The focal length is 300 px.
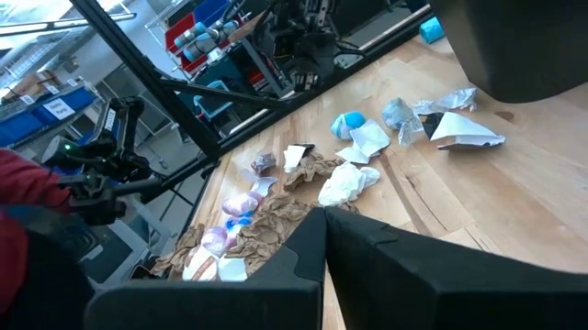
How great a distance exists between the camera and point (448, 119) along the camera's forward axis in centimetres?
31.3

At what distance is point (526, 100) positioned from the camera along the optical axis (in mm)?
308

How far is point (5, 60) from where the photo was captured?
3.739 meters

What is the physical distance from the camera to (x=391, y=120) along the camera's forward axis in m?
0.393

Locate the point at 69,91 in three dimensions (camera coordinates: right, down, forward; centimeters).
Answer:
(-279.8, -95.8, 361.9)

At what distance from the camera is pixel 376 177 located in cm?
34.8

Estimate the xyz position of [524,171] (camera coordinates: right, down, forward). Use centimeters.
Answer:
(19.3, 0.2, 25.0)

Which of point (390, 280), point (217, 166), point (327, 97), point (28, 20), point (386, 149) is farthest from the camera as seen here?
point (28, 20)

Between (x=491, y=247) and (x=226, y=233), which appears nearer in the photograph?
(x=491, y=247)

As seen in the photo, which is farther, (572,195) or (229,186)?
(229,186)

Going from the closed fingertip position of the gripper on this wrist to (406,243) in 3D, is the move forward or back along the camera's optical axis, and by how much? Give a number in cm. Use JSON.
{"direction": "back", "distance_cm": 4.5}

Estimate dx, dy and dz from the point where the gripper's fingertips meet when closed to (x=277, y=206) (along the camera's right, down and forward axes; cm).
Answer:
(-3.4, 2.8, 26.0)

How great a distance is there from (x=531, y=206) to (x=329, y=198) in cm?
19.3

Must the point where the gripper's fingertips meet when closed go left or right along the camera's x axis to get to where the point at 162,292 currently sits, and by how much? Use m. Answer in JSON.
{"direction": "left", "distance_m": 0.027}

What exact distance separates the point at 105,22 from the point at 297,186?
558 mm

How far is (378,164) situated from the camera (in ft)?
1.233

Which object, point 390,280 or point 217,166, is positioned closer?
point 390,280

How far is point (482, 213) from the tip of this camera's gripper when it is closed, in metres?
0.196

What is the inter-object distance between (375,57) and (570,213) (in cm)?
56.8

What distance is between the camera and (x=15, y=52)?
149.34 inches

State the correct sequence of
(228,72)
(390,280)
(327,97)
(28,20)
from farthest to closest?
(28,20) > (228,72) > (327,97) > (390,280)

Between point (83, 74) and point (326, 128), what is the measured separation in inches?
193.79

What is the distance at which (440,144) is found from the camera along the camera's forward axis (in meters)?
0.307

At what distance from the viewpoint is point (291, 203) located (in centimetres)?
37.4

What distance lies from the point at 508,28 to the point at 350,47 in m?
0.474

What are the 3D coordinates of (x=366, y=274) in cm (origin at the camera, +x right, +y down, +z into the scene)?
(1.4, 2.2, 6.1)

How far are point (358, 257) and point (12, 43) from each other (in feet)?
17.596
